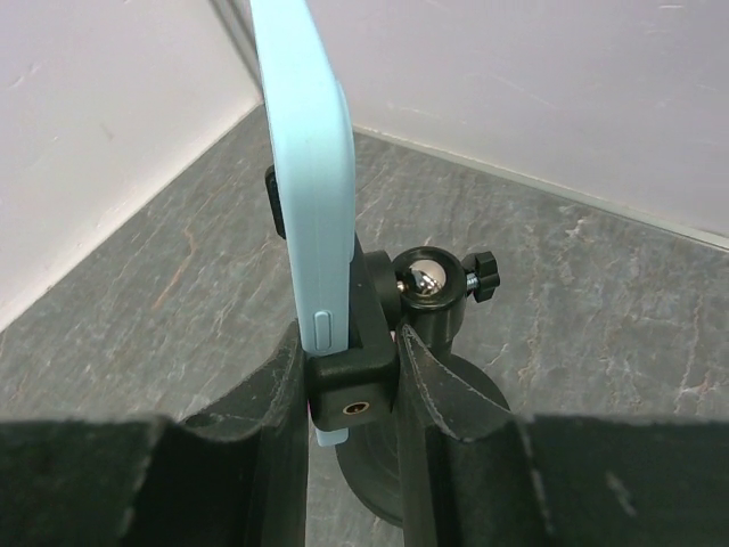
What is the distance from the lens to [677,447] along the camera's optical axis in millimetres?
33

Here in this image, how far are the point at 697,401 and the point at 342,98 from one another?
0.953ft

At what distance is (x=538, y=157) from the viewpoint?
0.40 meters

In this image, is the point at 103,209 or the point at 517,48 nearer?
the point at 517,48

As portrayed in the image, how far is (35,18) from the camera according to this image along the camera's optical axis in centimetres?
45.5

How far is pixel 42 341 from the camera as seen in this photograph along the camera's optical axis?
0.48 meters

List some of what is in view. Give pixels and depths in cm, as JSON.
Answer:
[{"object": "ball joint", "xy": [425, 282], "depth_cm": 17.6}]

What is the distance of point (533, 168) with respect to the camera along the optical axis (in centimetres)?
40.5

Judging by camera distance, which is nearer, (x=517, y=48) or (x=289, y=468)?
(x=289, y=468)

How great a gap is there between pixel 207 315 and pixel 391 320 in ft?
1.04

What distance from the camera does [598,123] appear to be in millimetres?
344

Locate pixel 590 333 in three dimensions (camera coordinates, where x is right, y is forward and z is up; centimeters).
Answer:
(15.5, 30.1, -4.0)

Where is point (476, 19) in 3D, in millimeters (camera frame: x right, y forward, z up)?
(91, 351, 202)

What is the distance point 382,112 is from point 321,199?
47.0 cm

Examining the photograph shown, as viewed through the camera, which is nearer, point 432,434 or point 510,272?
point 432,434

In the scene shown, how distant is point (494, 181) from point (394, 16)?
0.18 meters

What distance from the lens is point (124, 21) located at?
0.51m

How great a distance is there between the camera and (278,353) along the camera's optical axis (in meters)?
0.12
